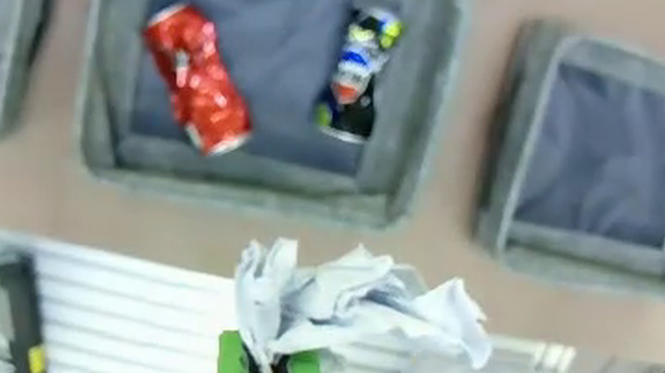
Q: Looking at this picture, how long is the crushed red can? [cm] Round it.
A: 13
Q: Can I get the width of the crushed red can? [cm] Round it.
A: 5
Q: Tell me the distance from the viewpoint to the crushed red can. [cm] Round it.
A: 56
